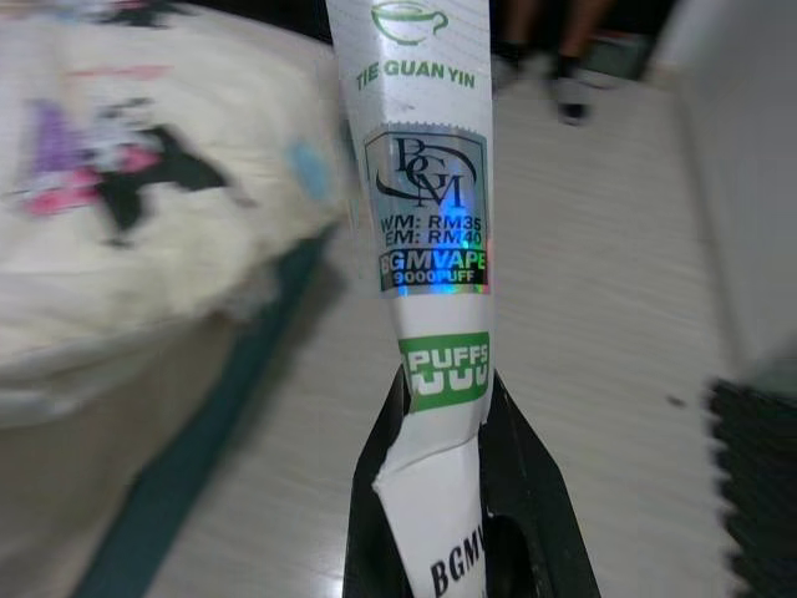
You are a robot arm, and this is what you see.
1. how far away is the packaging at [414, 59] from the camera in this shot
About 7.4 centimetres.
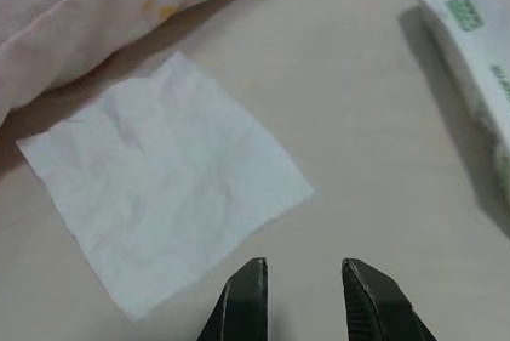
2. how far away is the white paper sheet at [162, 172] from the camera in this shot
About 22.6 centimetres.
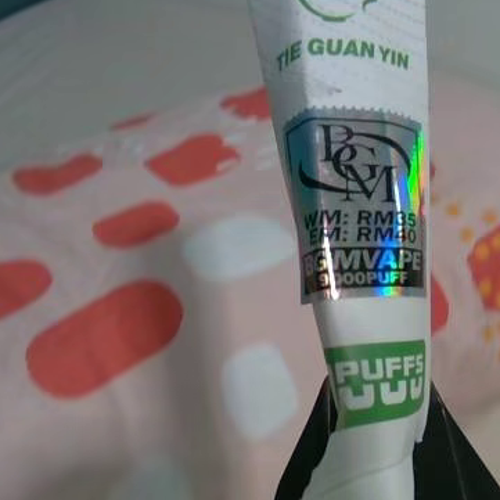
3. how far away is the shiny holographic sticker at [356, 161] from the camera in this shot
About 7.3 centimetres.
